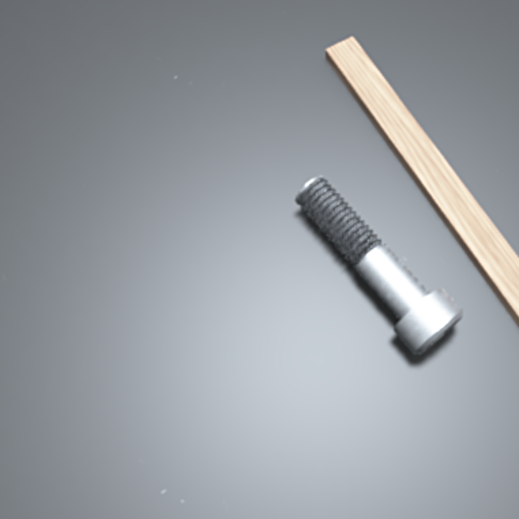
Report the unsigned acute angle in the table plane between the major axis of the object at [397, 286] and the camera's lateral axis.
52°
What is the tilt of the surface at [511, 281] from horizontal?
0°
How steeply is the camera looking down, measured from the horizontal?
70°
